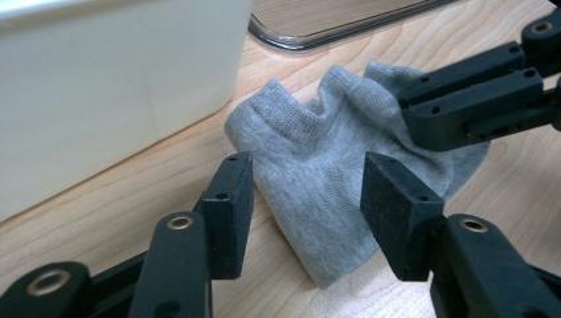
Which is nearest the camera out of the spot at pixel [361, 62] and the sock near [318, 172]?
the sock near [318, 172]
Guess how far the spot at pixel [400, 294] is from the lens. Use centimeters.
20.6 centimeters
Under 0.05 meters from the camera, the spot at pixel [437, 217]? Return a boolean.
false
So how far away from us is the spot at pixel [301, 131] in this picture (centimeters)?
20.1 centimeters
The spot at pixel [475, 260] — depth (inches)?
2.3 inches
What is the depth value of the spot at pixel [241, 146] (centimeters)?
19.5 centimeters
